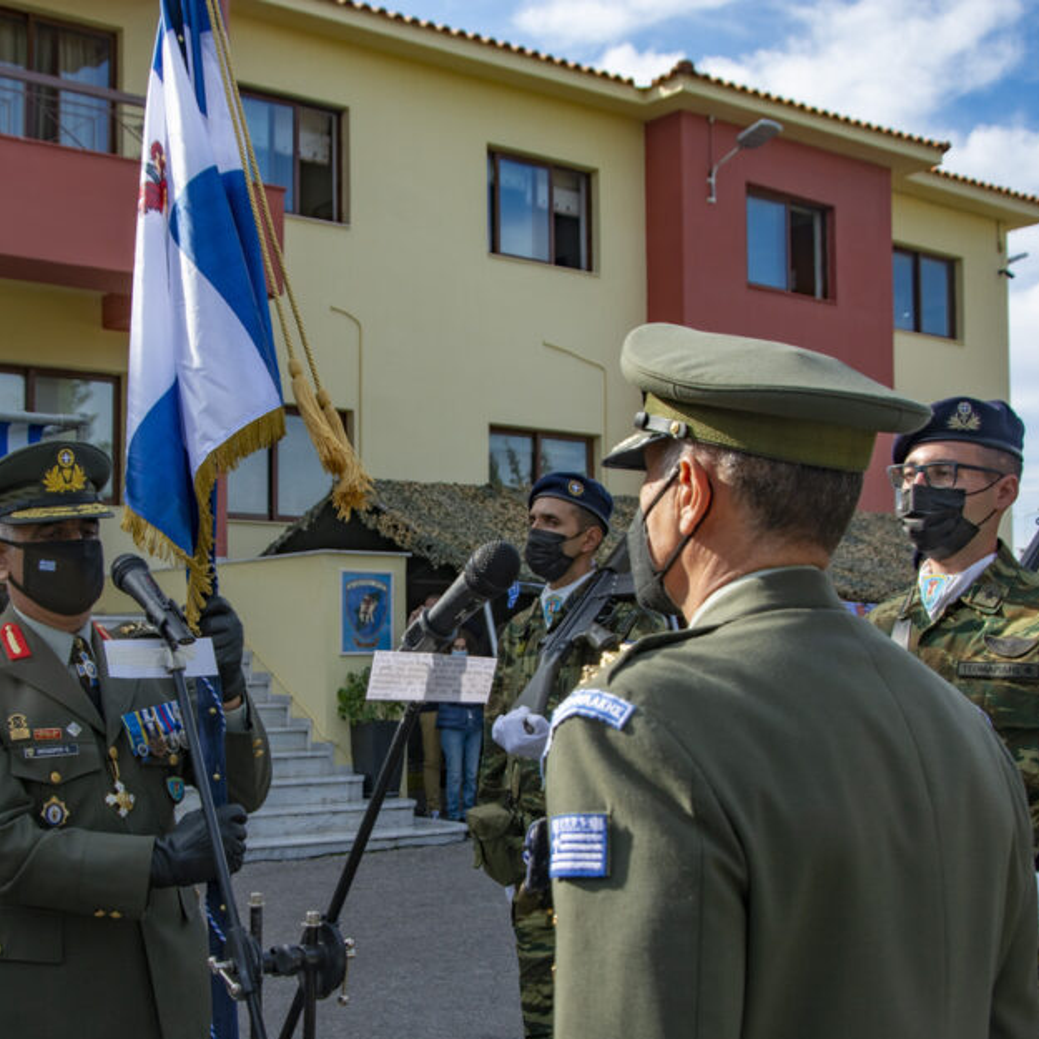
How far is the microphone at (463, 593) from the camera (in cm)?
266.4
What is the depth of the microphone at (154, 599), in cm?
269.5
